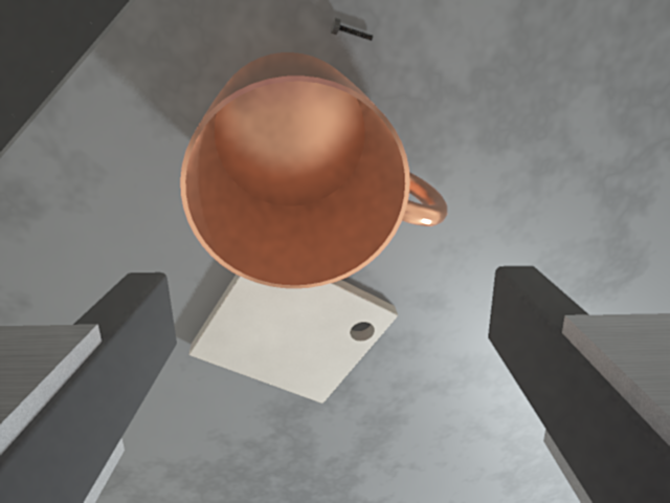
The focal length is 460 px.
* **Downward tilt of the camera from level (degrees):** 59 deg
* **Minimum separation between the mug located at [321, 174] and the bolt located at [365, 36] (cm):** 1.3 cm
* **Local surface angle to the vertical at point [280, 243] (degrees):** 2 deg
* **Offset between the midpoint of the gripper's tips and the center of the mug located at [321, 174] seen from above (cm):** 0.8 cm
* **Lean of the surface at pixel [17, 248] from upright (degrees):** 90 deg
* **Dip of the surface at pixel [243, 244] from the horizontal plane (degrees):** 88 deg
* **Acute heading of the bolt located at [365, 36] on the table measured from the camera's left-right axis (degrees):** 17 deg
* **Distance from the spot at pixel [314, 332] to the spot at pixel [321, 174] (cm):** 11.2 cm
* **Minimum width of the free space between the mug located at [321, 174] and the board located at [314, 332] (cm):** 2.6 cm
